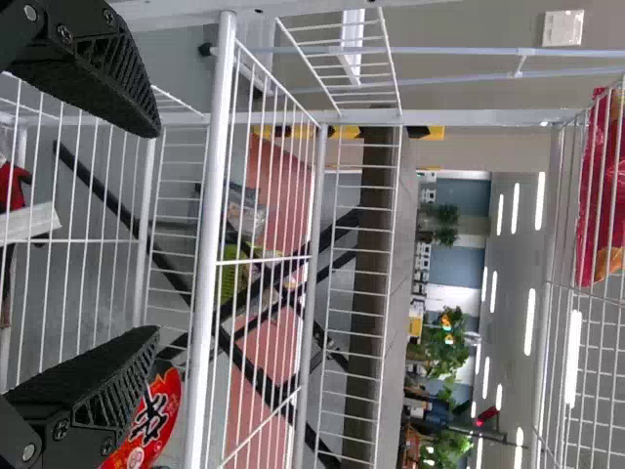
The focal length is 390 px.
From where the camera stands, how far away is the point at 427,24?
1461 mm

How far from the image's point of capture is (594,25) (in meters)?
1.26

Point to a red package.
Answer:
[597, 177]

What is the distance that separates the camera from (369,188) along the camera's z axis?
0.45m

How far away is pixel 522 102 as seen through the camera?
1337 millimetres

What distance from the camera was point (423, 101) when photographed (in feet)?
4.79

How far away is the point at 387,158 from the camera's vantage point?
456mm
